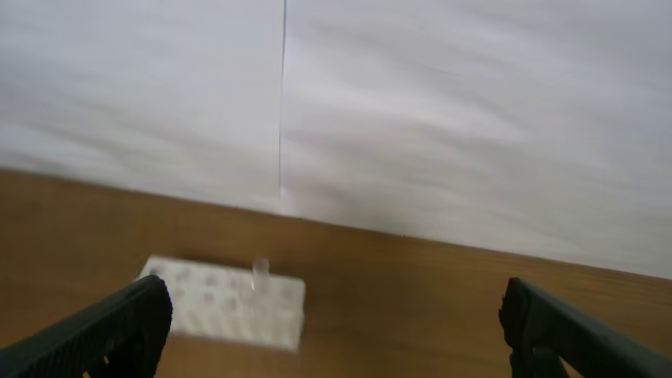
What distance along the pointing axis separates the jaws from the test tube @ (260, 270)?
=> 22.5cm.
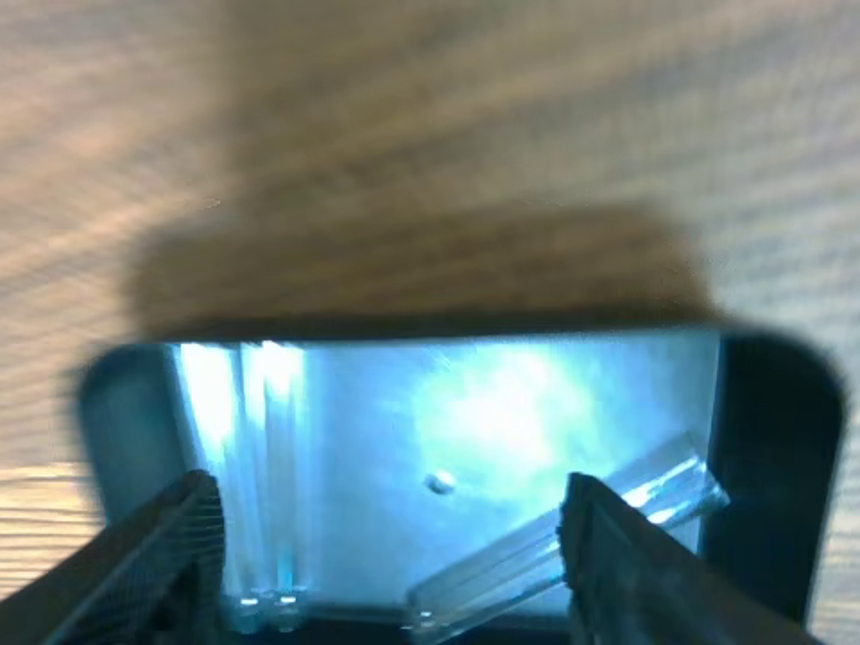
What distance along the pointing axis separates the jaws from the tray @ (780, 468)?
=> 4.0cm.
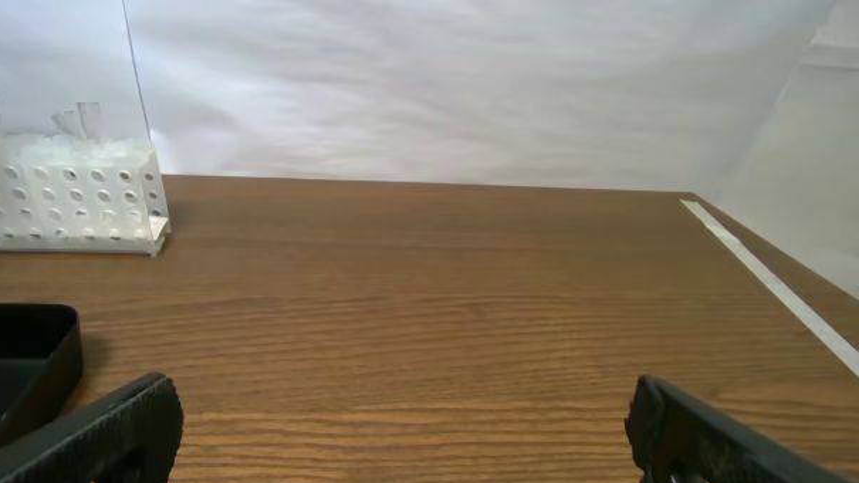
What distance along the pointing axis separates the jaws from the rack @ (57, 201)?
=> 29.8cm.
